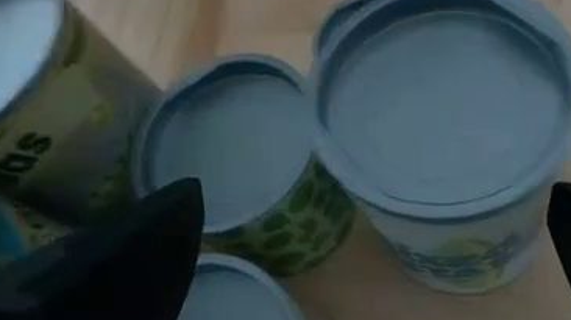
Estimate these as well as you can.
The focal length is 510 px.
In a straight line, how far is the taller can seen at (11, 100) from the fingertips? [m]

~0.109 meters

